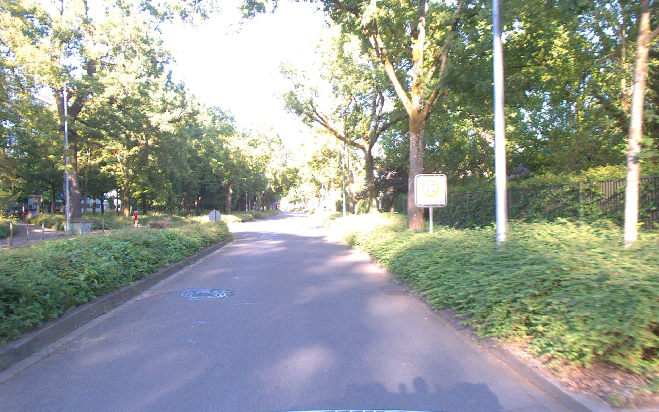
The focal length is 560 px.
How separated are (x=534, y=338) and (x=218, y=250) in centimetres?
1535

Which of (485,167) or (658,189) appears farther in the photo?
(485,167)

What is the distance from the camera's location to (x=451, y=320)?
771cm

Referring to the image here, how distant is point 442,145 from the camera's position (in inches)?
1338

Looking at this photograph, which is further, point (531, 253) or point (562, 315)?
point (531, 253)

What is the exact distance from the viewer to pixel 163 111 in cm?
4177

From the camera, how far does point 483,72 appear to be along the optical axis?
14.0 metres

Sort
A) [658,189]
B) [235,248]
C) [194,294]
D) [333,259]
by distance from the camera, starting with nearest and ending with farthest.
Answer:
[194,294]
[658,189]
[333,259]
[235,248]

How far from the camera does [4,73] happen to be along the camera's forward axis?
25862 millimetres

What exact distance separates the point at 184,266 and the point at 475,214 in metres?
14.1

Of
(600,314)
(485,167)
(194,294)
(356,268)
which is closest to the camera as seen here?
(600,314)

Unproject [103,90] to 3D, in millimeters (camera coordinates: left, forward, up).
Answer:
(15507, 38581, 7518)

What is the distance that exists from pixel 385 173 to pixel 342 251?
27.9m

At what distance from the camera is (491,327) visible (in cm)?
650

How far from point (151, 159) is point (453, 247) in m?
46.7

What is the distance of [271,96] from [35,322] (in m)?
22.1

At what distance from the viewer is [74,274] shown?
7.70 meters

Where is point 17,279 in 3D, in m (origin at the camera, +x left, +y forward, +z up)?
(3.43, 6.21, -0.77)

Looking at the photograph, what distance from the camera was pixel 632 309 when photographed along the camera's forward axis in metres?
4.63

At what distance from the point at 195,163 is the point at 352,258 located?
49.9m

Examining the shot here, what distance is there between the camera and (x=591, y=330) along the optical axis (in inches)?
188

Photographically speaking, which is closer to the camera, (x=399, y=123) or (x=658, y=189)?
(x=658, y=189)

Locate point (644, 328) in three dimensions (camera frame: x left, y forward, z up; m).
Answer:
(-2.56, 4.54, -0.95)
